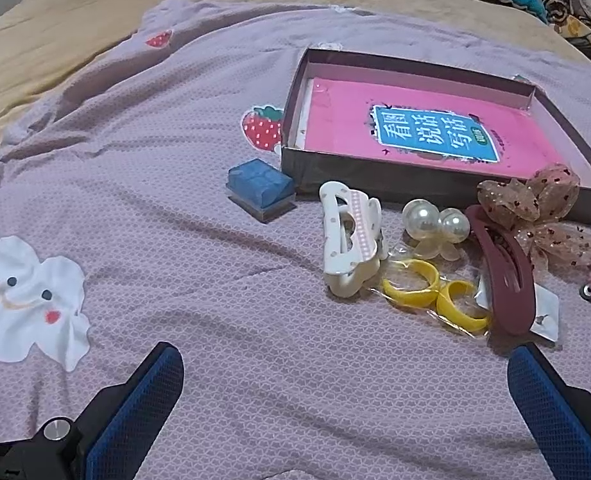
farther-by the blue block at (260, 187) vs the bag at (437, 295) - 1.8 inches
farther-by the pink book at (407, 131) vs the maroon hair clip at (504, 273) - 6.1 inches
farther-by the shallow dark box at (445, 192) vs the quilt at (278, 408) - 3.8 inches
farther-by the pearl clip at (433, 222) vs the point at (439, 391) - 2.0 inches
farther-by the point at (360, 63) vs the point at (107, 392) - 13.8 inches
